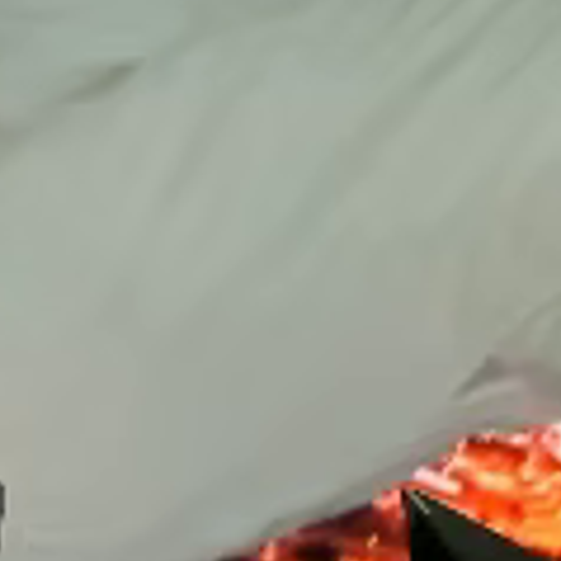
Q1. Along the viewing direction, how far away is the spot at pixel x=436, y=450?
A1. 36.4 centimeters

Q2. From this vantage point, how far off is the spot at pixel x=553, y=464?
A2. 35.5 centimeters

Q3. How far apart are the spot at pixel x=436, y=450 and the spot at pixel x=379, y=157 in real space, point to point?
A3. 9.9 centimeters

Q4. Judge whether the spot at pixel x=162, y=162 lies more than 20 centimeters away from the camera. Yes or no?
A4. Yes

